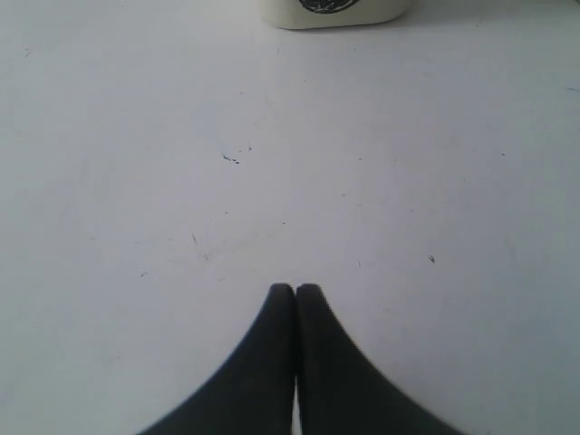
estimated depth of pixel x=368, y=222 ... 0.28 m
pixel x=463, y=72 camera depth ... 0.37 m
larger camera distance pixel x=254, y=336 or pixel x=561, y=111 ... Pixel x=561, y=111
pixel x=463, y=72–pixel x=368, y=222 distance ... 0.18 m
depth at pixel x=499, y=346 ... 0.23 m
